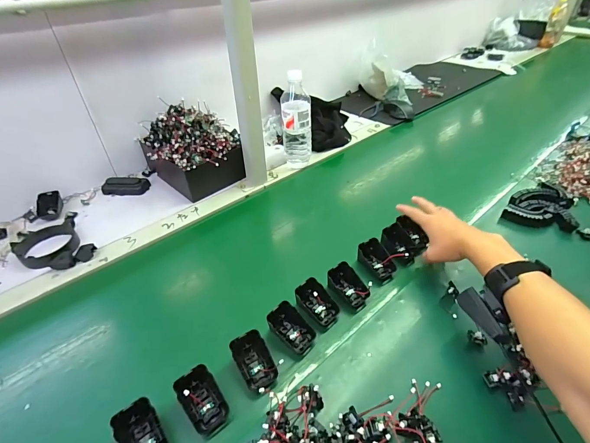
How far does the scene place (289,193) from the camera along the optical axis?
2.841 ft

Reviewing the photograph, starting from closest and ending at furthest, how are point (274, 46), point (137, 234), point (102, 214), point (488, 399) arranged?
1. point (488, 399)
2. point (137, 234)
3. point (102, 214)
4. point (274, 46)

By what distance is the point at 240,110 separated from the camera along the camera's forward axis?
0.674 metres

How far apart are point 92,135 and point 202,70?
30.6cm

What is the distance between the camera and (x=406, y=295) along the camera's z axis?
52.2 centimetres

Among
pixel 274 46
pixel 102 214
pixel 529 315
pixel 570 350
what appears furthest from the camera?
pixel 274 46

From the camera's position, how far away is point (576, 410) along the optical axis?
0.281 metres

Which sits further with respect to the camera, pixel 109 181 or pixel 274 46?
pixel 274 46

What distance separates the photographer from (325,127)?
3.006ft

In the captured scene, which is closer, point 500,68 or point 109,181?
point 109,181

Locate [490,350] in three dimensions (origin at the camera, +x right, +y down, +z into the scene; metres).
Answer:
(0.268, 0.178, 0.451)

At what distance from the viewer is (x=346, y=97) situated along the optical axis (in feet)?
4.105

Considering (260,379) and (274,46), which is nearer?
(260,379)

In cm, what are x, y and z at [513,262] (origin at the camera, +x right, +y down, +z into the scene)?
(26.5, 4.9, 39.6)

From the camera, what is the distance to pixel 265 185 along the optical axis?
2.587 feet

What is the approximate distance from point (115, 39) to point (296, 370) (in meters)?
0.747

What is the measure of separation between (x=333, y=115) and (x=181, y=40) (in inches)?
17.79

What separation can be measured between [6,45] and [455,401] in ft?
2.967

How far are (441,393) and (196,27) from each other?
34.12 inches

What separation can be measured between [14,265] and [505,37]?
2.280 meters

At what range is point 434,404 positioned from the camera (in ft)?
1.327

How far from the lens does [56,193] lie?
0.730 m

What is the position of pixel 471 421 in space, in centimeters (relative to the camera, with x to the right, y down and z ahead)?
(21.0, 23.7, 39.0)
